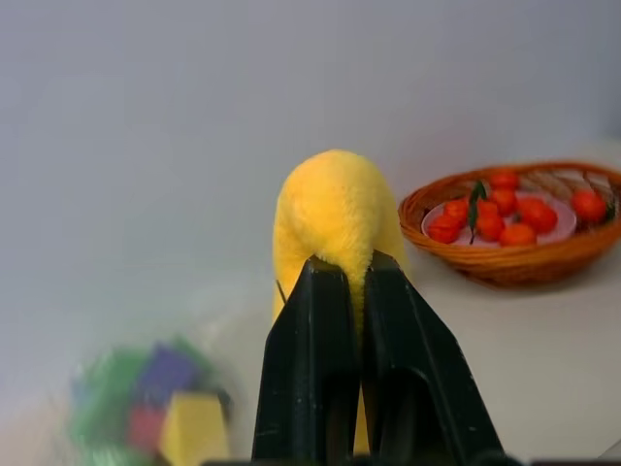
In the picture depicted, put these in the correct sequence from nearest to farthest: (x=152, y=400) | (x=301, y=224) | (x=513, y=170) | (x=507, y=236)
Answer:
(x=301, y=224) < (x=152, y=400) < (x=507, y=236) < (x=513, y=170)

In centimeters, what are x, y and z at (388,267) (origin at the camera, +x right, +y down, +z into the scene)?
(1.7, 0.7, 8.0)

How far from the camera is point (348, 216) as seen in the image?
0.285 feet

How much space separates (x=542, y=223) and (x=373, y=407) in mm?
476

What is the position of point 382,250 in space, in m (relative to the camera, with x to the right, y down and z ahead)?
(0.018, 0.004, 0.095)

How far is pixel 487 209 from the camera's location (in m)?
0.50

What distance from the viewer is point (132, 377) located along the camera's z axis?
0.35 metres

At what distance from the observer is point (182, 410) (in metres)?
0.34

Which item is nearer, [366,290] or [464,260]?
[366,290]

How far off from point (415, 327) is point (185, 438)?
1.058 ft

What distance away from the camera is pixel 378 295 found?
72 millimetres

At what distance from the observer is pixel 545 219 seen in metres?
0.46

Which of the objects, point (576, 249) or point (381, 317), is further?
point (576, 249)

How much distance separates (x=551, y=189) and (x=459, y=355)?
568 mm

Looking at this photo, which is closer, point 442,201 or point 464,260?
point 464,260

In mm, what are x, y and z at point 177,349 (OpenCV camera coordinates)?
(-138, 119, 399)

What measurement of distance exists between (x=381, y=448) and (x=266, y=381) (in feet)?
0.09

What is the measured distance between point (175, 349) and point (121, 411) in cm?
8.1

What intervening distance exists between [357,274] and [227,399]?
35.5cm

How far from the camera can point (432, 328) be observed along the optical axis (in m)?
0.07

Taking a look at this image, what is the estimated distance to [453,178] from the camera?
0.59m

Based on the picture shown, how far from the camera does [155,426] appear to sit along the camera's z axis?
0.33 m

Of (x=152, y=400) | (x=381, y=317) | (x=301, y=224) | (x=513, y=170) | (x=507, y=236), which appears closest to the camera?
(x=381, y=317)
